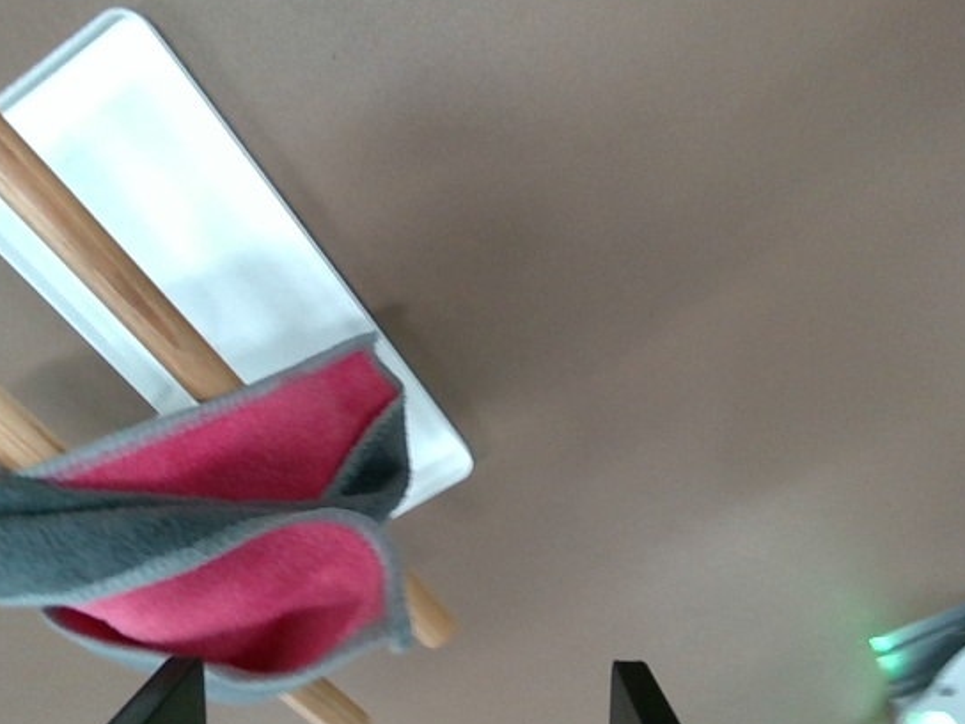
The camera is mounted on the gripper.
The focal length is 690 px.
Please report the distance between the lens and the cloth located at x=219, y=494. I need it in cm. about 20.5 cm
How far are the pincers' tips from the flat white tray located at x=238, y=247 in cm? about 19.8 cm
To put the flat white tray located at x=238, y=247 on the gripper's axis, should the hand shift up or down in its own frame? up
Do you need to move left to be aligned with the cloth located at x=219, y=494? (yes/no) yes
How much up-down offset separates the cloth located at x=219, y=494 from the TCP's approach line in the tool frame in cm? up: 3.5 cm
